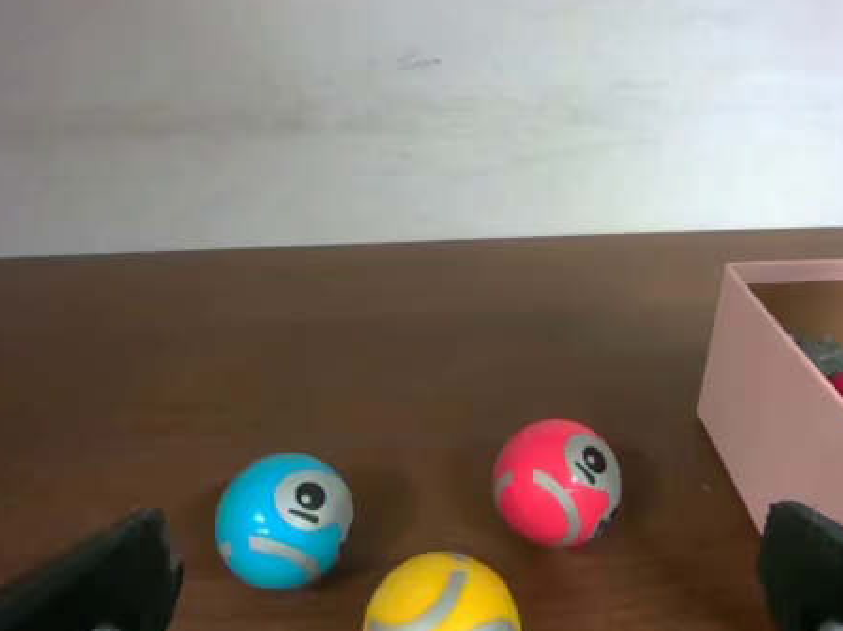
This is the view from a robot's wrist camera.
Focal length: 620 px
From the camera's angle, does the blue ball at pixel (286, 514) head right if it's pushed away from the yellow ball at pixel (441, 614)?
No
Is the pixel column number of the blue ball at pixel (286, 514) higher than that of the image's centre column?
No
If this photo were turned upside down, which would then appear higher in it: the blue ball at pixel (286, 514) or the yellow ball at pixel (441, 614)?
The yellow ball
